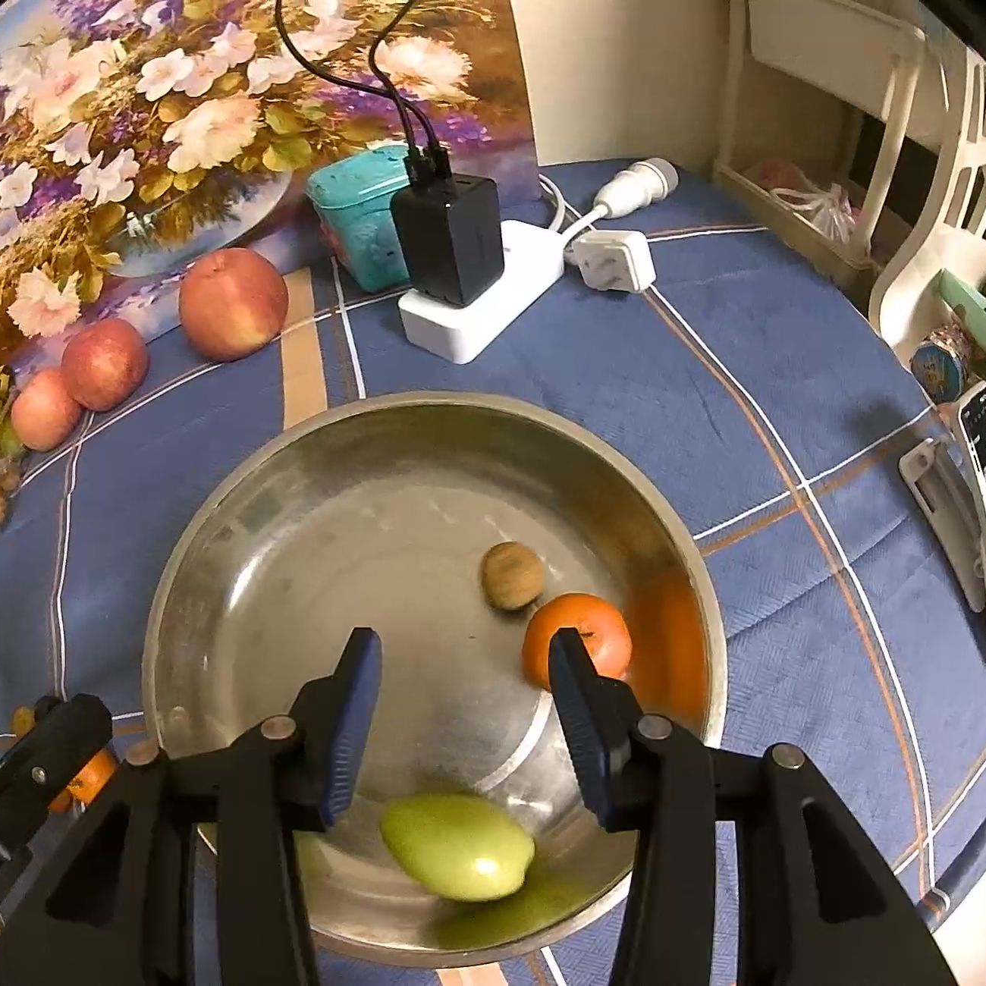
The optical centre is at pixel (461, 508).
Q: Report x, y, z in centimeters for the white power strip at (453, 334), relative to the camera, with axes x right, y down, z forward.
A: [-0.4, -9.9, 23.3]
